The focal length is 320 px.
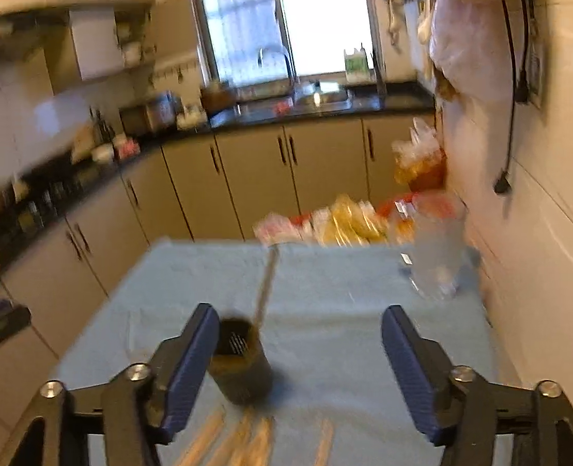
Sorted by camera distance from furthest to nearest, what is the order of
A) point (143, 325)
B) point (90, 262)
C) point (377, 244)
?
point (90, 262) > point (377, 244) > point (143, 325)

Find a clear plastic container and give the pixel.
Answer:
[436,257]

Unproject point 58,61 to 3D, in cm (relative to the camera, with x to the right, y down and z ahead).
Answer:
(-125.8, -91.8, 120.9)

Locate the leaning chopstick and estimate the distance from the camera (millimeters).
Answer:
(265, 283), 565 millimeters

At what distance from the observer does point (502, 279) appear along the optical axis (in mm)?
573

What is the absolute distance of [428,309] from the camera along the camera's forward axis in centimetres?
44.2

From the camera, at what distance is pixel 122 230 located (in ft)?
4.446

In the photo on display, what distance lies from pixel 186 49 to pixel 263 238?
61.26 inches

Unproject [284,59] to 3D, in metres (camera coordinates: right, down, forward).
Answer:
(-0.021, -1.101, 1.814)

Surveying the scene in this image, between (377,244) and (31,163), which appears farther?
(31,163)

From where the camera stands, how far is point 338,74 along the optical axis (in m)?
1.771

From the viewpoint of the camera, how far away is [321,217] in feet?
3.158

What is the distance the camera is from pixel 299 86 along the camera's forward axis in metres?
1.704

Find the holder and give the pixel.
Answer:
(239, 361)

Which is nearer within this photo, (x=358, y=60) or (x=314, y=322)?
(x=314, y=322)

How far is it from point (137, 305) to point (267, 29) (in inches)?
73.43

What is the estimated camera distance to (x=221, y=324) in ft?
1.239

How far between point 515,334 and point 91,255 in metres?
1.448

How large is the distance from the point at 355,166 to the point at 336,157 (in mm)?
100

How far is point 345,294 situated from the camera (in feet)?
1.659
